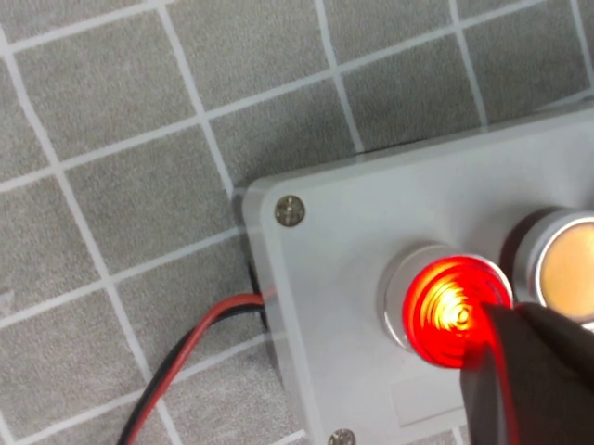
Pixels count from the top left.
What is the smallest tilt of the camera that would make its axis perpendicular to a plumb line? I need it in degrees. 77
